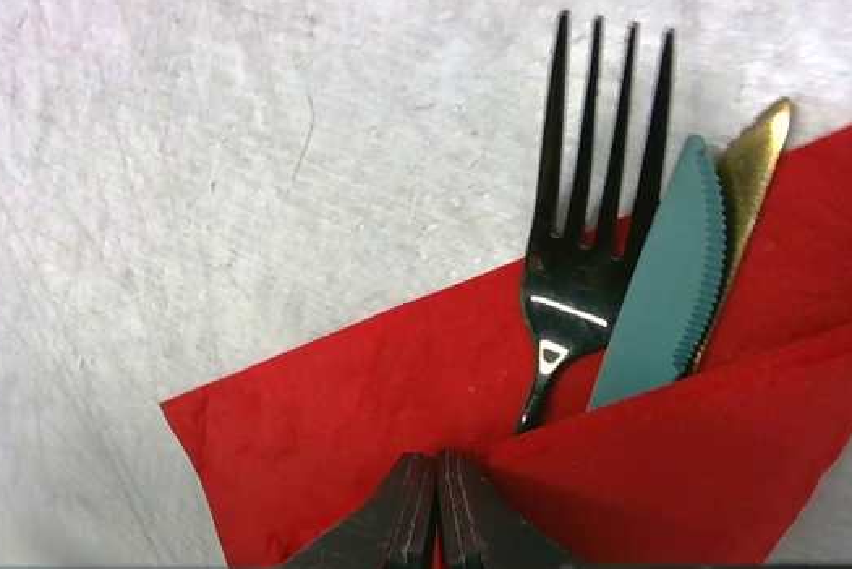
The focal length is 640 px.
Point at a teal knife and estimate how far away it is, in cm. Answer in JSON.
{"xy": [671, 300], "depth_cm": 11.2}
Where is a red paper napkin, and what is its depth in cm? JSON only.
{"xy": [692, 470], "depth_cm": 11.7}
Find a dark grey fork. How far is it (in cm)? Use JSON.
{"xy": [574, 279], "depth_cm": 12.2}
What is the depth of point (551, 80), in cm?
11.9
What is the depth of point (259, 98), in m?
0.161
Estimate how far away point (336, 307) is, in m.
0.163
